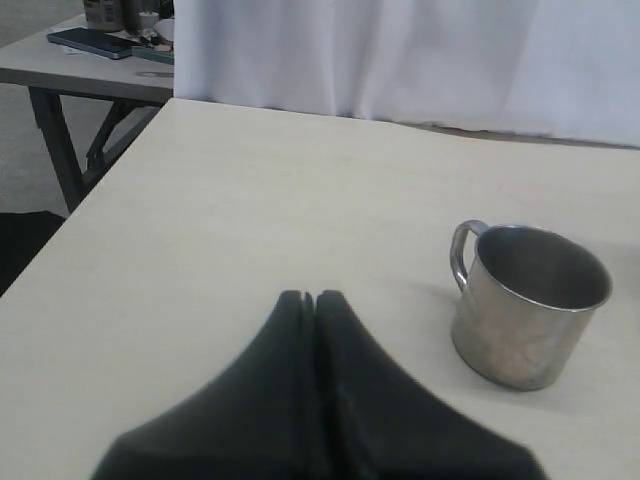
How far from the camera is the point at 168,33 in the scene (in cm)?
92.2

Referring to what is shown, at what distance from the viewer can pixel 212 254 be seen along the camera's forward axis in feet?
1.379

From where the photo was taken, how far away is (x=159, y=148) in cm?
57.1

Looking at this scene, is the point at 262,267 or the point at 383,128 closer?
the point at 262,267

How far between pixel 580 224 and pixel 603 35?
0.846 feet

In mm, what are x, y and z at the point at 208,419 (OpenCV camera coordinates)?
(-14, 26, 63)

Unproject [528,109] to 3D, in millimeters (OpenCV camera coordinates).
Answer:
(279, -144, 658)

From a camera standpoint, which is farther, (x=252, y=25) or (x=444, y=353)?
(x=252, y=25)

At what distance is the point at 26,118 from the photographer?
2177mm

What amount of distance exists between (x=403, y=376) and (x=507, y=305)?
239 millimetres

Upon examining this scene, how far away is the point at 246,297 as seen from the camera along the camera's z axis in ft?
1.248

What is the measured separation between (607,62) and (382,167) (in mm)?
317

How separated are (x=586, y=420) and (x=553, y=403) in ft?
0.067

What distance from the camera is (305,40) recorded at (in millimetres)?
633

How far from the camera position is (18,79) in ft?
2.546

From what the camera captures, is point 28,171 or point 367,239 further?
point 28,171

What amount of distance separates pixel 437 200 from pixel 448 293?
149 millimetres

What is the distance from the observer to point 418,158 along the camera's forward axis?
1.991 feet

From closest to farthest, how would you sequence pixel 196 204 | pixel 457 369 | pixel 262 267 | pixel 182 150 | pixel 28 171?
pixel 457 369 < pixel 262 267 < pixel 196 204 < pixel 182 150 < pixel 28 171

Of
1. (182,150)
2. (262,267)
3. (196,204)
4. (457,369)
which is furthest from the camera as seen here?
(182,150)

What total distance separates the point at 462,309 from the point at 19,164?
6.432ft

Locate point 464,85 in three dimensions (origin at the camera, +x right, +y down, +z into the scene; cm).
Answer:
(19.2, -17.3, 64.9)

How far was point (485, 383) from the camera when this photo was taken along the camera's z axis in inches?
13.03
